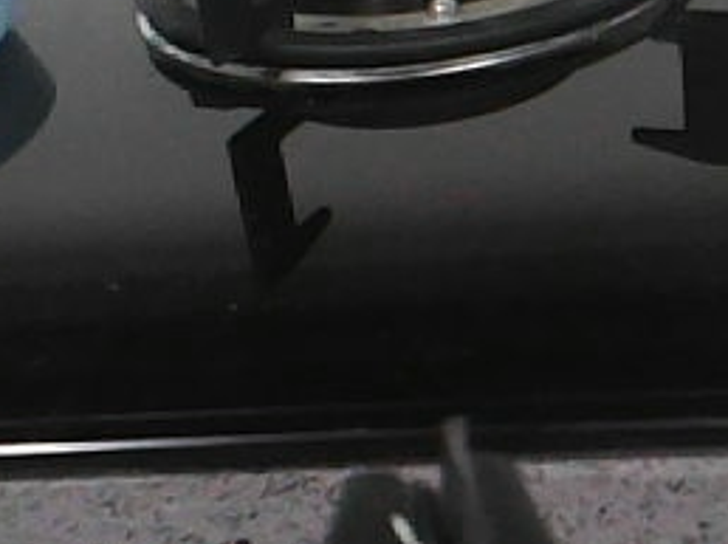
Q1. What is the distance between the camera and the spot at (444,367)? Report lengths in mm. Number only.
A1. 252

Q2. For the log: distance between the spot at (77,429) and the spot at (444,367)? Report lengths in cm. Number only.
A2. 6.7

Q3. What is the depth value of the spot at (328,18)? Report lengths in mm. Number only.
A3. 396

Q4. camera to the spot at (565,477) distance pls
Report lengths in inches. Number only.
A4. 9.1

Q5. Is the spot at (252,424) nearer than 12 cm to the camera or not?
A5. No.

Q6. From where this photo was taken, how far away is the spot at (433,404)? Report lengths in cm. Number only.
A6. 24.4

